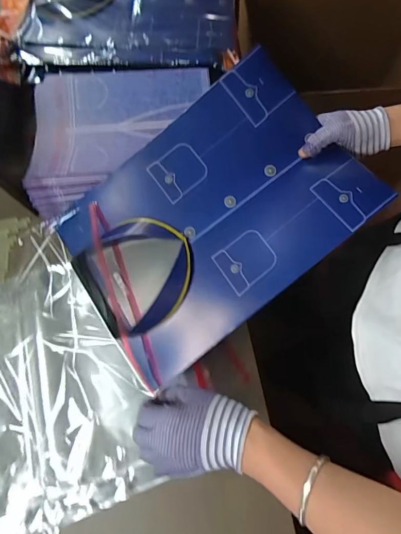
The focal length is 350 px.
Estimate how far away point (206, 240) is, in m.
0.438
